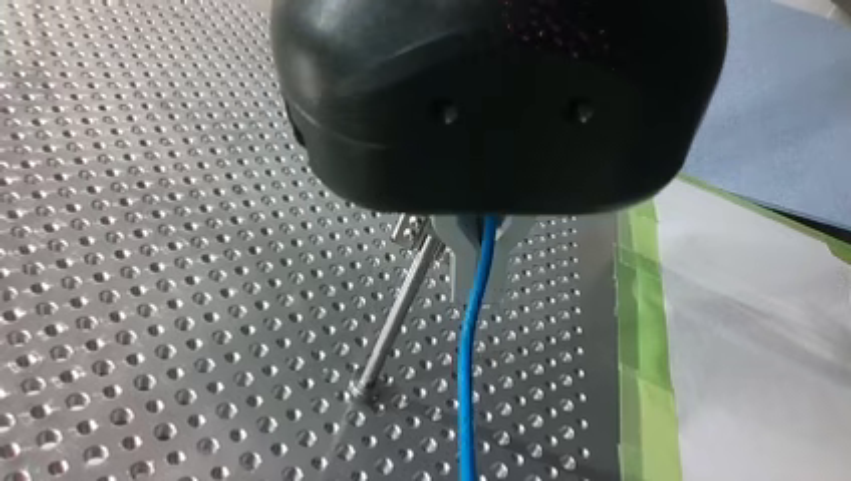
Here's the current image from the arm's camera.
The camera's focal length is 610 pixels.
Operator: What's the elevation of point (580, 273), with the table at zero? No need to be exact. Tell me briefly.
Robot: Relative to the table, the height of point (580, 273) is 0 centimetres.
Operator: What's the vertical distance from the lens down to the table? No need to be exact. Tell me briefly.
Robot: The camera is 27 centimetres above the table.
